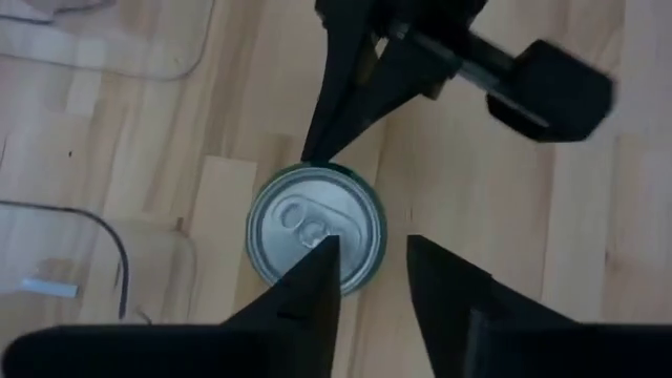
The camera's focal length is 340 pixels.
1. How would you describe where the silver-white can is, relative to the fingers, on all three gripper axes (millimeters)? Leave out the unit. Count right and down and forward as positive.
(-20, -1, 38)
